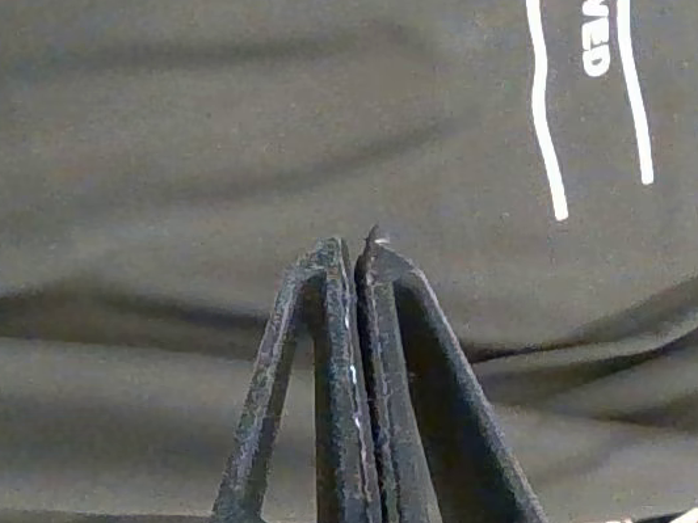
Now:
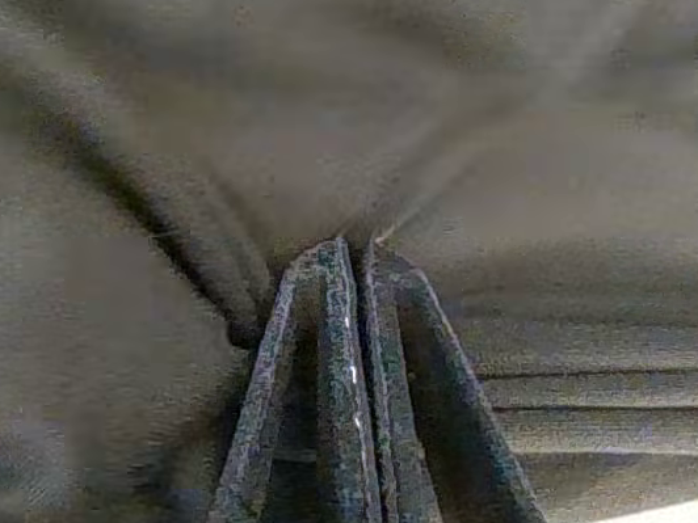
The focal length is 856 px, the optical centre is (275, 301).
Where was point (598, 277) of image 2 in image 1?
out of view
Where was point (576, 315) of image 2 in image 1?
out of view
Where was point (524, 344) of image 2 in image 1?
out of view
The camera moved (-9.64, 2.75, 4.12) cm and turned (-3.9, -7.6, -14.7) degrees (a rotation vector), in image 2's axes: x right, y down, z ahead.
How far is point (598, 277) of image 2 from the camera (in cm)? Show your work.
Match in image 1: out of view, so can't triangulate
Estimated depth ≈ 14.6 cm
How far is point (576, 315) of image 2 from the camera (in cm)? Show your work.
Match in image 1: out of view, so can't triangulate
Estimated depth ≈ 14.6 cm
